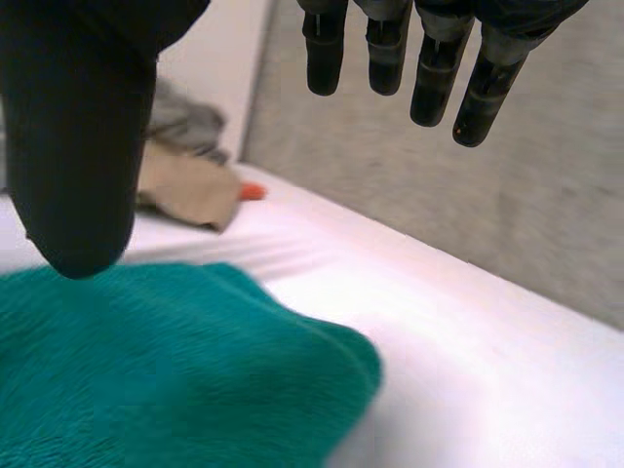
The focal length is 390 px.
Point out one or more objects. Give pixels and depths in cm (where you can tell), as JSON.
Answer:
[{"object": "green towel", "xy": [165, 370]}, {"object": "tan cloth", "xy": [190, 190], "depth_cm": 48.5}]

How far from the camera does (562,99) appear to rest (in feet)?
1.732

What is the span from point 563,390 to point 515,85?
43.2cm

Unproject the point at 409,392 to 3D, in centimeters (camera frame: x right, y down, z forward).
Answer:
(7.3, 11.7, 27.6)

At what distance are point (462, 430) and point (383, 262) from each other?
0.923ft

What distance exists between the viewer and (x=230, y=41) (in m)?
0.805

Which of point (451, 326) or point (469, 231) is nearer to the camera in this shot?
point (451, 326)

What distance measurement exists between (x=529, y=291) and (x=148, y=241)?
1.757ft

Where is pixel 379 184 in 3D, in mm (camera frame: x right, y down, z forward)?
(133, -86, 721)

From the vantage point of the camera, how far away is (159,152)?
505mm

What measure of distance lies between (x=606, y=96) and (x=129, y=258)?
1.997 feet

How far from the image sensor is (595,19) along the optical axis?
1.631 ft

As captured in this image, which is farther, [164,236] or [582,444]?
[164,236]

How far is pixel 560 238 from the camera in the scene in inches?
21.49

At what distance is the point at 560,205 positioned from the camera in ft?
1.778

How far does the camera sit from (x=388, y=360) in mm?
306

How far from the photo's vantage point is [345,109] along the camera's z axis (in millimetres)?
752

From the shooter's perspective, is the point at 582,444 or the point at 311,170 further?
the point at 311,170
